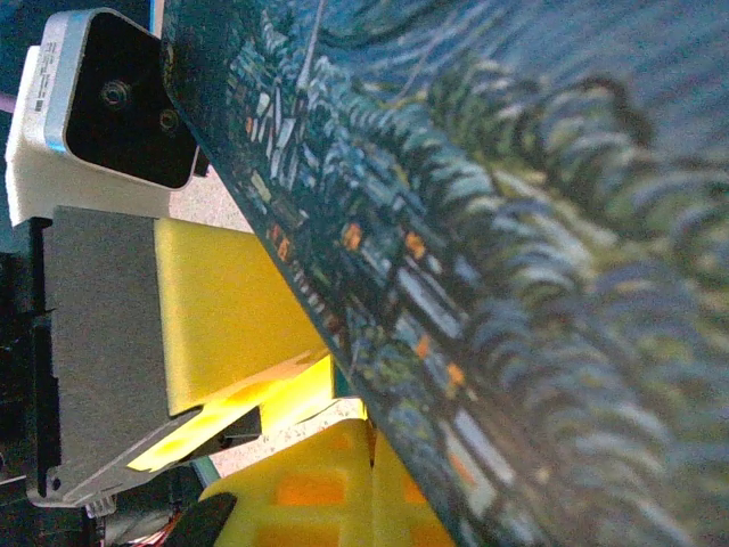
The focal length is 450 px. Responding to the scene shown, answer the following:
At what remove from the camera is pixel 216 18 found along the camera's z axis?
0.087 metres

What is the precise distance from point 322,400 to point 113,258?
0.210 feet

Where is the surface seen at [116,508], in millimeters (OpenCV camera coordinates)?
(-198, 183, 351)

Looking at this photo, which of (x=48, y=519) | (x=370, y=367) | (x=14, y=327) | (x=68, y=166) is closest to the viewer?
(x=370, y=367)

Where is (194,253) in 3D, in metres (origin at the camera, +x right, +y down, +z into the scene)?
(-0.029, -0.004, 0.076)

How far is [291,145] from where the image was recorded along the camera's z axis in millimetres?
66

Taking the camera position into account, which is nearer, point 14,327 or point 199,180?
point 14,327

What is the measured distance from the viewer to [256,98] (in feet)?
0.242

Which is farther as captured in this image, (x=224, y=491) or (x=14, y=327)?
(x=14, y=327)

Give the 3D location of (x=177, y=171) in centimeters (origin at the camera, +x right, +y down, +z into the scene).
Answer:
(-6.2, -3.5, 14.6)

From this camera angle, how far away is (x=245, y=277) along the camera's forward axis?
7.9 centimetres

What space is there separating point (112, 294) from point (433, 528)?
0.068 meters

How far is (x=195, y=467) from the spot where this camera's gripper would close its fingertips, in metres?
0.345

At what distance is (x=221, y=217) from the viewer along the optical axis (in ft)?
1.064

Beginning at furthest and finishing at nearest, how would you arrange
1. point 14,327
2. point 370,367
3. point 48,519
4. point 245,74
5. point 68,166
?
point 48,519 > point 68,166 > point 14,327 > point 245,74 > point 370,367

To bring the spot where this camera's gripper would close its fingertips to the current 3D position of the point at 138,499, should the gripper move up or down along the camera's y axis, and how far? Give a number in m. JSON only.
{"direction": "down", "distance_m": 0.148}

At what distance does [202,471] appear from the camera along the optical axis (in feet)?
1.197

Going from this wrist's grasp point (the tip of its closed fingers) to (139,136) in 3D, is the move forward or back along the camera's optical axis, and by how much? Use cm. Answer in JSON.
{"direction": "forward", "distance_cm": 4.0}

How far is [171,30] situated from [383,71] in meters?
0.090

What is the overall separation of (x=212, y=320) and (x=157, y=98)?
0.309 ft

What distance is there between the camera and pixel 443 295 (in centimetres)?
4.6

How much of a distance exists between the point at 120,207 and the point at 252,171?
0.089 meters

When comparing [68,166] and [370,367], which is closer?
[370,367]

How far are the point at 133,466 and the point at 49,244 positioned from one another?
0.182 ft

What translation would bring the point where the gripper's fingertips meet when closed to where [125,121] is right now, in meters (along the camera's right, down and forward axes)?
(-0.072, -0.080, 0.036)

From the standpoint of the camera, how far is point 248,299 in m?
0.078

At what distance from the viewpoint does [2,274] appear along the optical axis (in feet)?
0.348
